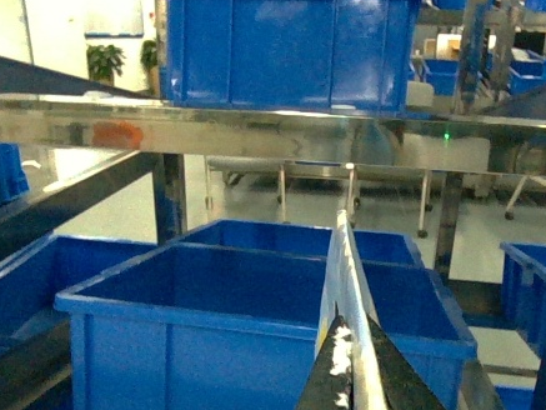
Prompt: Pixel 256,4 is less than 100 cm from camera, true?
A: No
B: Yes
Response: B

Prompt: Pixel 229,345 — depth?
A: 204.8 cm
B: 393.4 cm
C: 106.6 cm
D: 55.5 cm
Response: D

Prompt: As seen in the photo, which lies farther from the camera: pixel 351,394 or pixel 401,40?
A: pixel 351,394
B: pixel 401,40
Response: B

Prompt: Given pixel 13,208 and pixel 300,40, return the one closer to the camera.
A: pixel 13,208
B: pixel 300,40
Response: B

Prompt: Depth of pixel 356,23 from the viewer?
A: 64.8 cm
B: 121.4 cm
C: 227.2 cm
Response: A

